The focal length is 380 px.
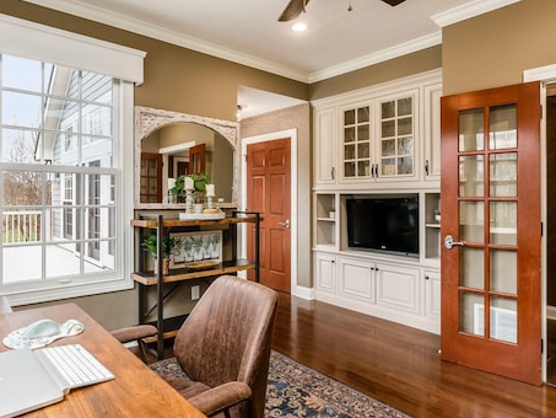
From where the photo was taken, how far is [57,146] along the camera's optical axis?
2795 millimetres

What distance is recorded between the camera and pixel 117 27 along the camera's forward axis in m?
3.07

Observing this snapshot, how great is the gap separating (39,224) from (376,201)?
10.8 feet

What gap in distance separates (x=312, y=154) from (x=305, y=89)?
2.72ft

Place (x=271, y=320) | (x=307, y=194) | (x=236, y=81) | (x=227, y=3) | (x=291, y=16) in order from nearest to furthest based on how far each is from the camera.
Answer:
(x=271, y=320) < (x=291, y=16) < (x=227, y=3) < (x=236, y=81) < (x=307, y=194)

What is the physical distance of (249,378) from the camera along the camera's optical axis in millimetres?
1354

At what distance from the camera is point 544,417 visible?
2441 millimetres

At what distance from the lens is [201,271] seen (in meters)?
3.31

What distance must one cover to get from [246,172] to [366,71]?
7.52ft

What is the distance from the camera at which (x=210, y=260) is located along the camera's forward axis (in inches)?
143

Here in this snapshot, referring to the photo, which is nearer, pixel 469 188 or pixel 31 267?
pixel 31 267

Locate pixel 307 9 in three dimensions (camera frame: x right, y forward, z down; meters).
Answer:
(0.23, 3.07, -1.61)

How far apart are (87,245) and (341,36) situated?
2978 mm

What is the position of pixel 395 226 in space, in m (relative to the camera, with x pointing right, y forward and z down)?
(1.23, 4.16, 0.19)

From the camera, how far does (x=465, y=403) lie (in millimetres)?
2559

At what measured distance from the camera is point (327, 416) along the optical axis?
2.32m

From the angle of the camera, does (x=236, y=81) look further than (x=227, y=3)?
Yes

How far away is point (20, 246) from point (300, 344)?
2.43 m

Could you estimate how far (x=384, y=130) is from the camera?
4239mm

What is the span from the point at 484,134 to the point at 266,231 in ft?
10.2

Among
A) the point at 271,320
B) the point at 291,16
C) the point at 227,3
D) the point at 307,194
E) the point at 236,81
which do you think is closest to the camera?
the point at 271,320

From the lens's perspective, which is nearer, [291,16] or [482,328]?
[291,16]

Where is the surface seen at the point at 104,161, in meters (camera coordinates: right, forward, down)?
(-1.47, 3.07, -0.40)
